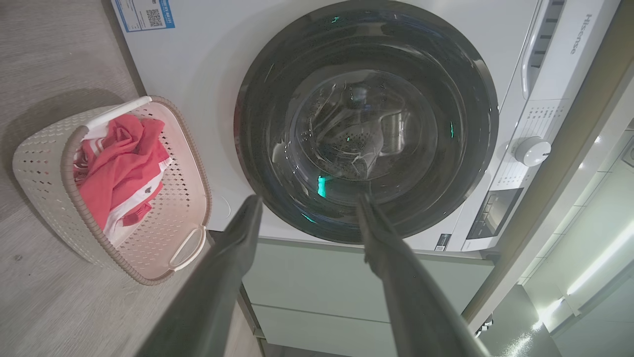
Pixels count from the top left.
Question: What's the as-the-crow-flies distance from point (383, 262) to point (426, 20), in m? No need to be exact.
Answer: Around 0.38 metres, point to point.

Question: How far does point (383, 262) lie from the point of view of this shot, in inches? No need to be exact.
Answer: 3 inches, roughly.

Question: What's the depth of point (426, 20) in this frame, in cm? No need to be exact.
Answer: Looks like 34 centimetres.

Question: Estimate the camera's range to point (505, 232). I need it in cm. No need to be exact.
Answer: I'd say 58 centimetres.

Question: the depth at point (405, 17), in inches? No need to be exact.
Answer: Depth: 13 inches.

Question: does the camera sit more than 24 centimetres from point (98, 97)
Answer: Yes.

